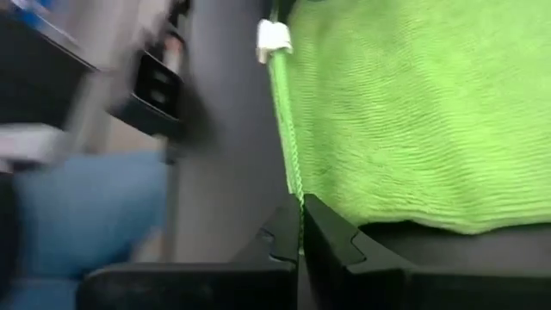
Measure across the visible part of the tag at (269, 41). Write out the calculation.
Actual size ≈ 2.0 cm
Edge pixels: (256, 41), (290, 41)
Size in pixels = 290 - 256 = 34 px
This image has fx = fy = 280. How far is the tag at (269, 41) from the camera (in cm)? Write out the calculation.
Depth = focal length * actual size / size in pixels = 280 * 2.0 / 34 = 16.5 cm
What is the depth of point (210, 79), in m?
0.213
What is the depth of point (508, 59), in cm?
11.8
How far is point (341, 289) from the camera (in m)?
0.061
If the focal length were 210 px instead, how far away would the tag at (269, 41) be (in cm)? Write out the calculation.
Depth = focal length * actual size / size in pixels = 210 * 2.0 / 34 = 12.4 cm
